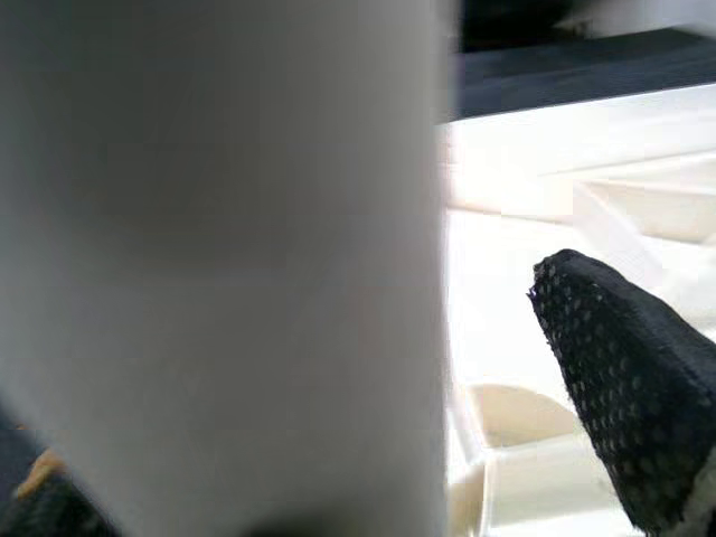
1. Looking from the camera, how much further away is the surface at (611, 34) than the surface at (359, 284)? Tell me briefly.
83.6 centimeters more distance.
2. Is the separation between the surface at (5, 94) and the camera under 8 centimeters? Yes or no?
yes
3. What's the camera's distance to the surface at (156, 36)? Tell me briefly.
It's roughly 3.9 centimeters from the lens.
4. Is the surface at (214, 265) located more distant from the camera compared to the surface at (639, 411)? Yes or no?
no
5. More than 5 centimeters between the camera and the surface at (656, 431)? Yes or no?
yes
